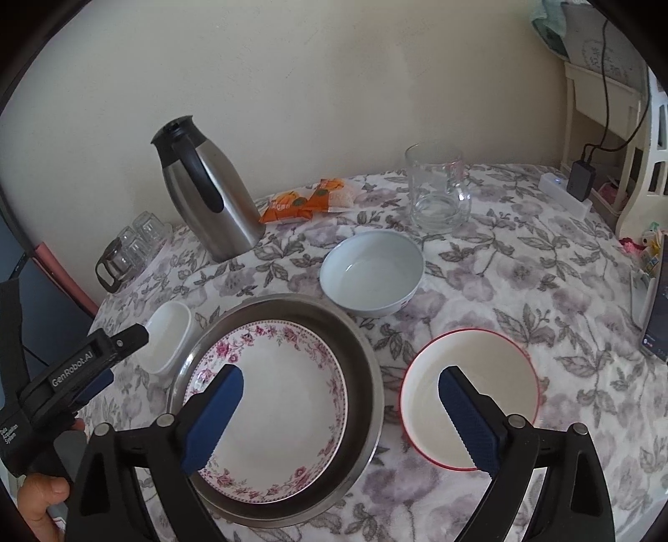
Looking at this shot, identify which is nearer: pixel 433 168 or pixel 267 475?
pixel 267 475

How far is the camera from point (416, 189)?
31.6 cm

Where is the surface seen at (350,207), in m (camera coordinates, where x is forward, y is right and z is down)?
(0.408, 0.019, -0.143)

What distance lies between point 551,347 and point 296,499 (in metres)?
0.288

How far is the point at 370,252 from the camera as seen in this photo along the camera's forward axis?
0.311 metres

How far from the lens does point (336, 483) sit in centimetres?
14.7

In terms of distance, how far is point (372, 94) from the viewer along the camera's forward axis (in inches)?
15.51

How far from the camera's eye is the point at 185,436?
6.0 centimetres

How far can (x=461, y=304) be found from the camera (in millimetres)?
270

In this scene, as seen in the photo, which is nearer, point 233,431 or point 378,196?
point 233,431

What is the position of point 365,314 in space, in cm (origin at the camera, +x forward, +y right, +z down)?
(24.8, 2.6, 2.0)

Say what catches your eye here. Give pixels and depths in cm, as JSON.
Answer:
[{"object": "steel pan", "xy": [368, 376], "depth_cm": 19.4}, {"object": "red-rimmed bowl", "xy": [502, 375], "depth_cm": 18.7}, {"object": "floral plate", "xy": [270, 401], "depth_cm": 23.5}]

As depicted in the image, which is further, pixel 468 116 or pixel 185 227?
pixel 185 227

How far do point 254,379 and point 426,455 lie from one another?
0.615ft

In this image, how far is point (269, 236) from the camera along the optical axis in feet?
1.482

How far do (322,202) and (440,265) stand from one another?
0.223 m

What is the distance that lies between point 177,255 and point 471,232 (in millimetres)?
613

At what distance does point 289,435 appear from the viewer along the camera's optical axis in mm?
209
